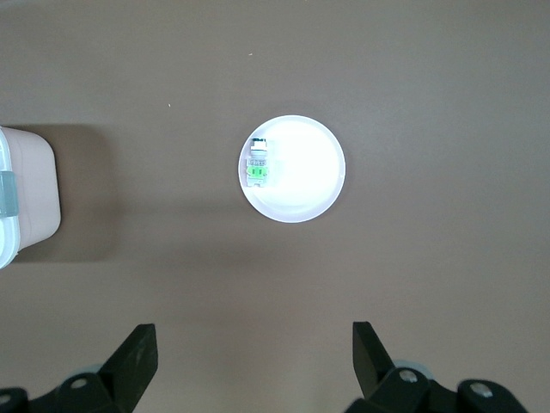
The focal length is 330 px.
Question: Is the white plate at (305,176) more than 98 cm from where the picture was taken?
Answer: No

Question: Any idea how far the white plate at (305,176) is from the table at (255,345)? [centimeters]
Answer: 33.7 cm

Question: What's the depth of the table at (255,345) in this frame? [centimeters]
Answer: 64.0 cm

